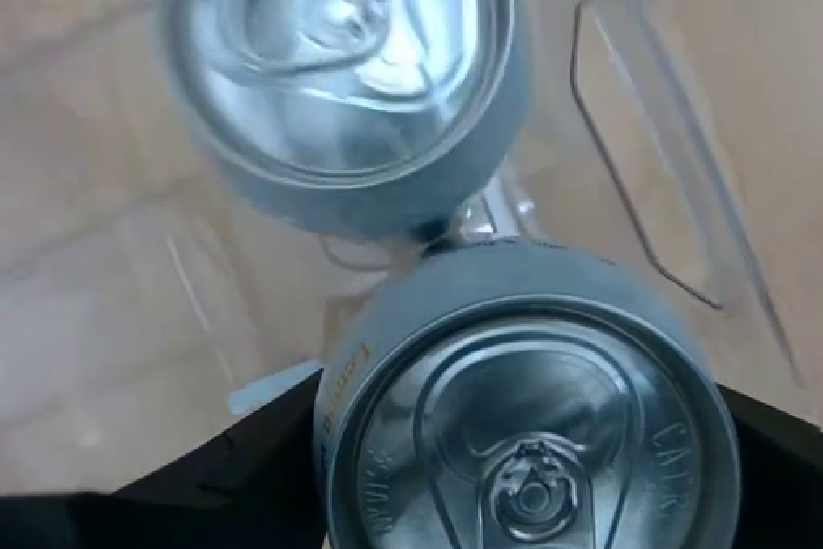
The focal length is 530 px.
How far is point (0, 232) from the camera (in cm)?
20.4
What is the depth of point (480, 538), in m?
0.07
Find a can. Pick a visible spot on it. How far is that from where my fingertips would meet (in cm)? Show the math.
Where the fingertips would meet: at (508, 383), depth ~ 10.9 cm
Can: at (528, 462), depth ~ 6.7 cm
Forward = object depth - fingertip depth = 6.7 - 10.9 = -4.2 cm
Right of the fingertips ~ -0.1 cm
Down from the fingertips ~ 0.3 cm
Distance = sqrt(forward**2 + right**2 + down**2) = sqrt((-4.2)**2 + (-0.1)**2 + 0.3**2) = 4.2 cm
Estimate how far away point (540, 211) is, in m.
0.21
